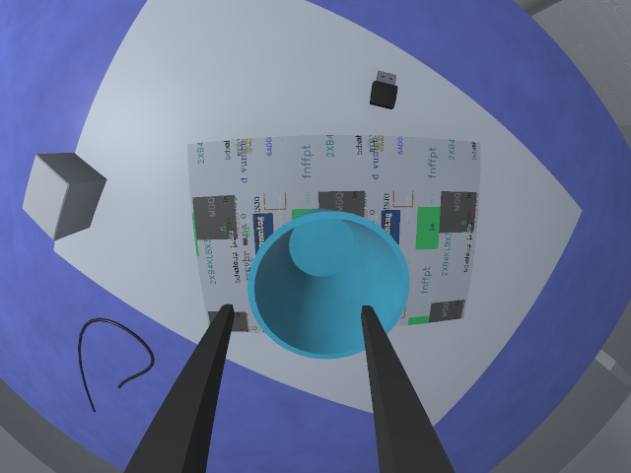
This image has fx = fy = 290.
Find the distance between the plug near <384, 91> and the camera. No need to be exact. Answer: 189 mm
What is the depth value of the spot at pixel <314, 435>? No need to be exact. Answer: 277 mm
Please report the distance between the lens and the cube near <62, 193>. No need to be exact. Answer: 157 mm
